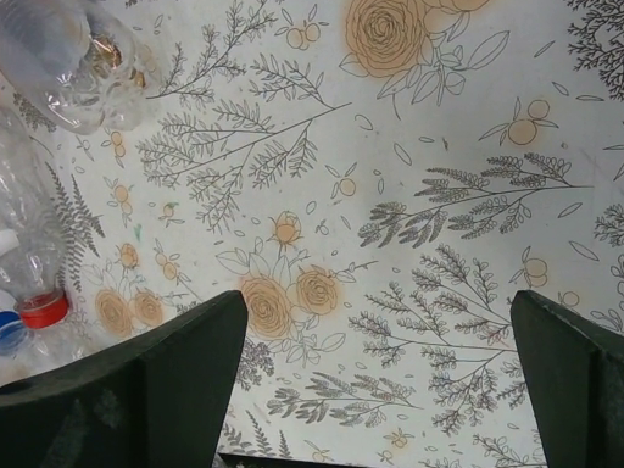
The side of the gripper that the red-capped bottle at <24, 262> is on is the left.
